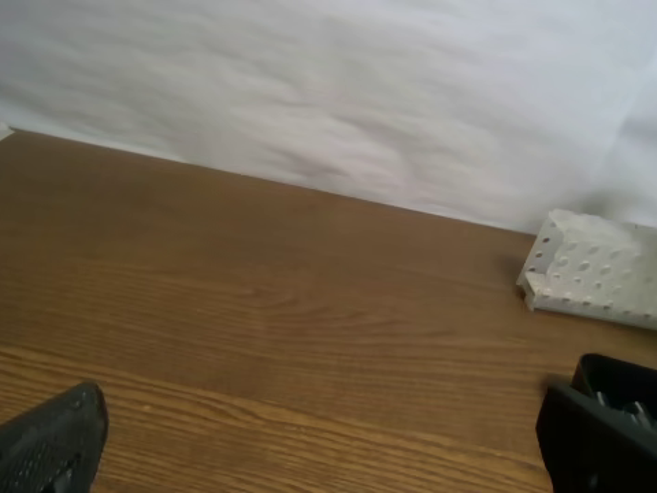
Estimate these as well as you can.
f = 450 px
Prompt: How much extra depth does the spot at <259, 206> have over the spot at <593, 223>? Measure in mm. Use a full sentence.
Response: From the camera, the spot at <259, 206> is more distant than the spot at <593, 223> by 110 mm.

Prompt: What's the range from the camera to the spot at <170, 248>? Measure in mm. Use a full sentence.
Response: Seen from the camera, the spot at <170, 248> lies at a depth of 448 mm.

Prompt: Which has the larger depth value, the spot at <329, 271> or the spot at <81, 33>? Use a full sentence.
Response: Between the spot at <329, 271> and the spot at <81, 33>, the more distant from the lens is the spot at <81, 33>.

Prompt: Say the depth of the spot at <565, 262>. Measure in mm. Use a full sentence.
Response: The camera is separated from the spot at <565, 262> by 445 mm.

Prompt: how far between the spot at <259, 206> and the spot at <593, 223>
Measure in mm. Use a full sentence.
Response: The direct distance between the spot at <259, 206> and the spot at <593, 223> works out to 375 mm.

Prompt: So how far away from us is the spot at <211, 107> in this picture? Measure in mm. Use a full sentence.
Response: Along the camera's viewing axis, the spot at <211, 107> is 600 mm out.

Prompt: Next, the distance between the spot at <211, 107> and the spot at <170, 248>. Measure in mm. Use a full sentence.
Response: As the crow flies, the spot at <211, 107> to the spot at <170, 248> is 244 mm.

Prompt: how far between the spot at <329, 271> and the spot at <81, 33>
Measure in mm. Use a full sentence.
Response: The segment joining the spot at <329, 271> and the spot at <81, 33> has a length of 462 mm.

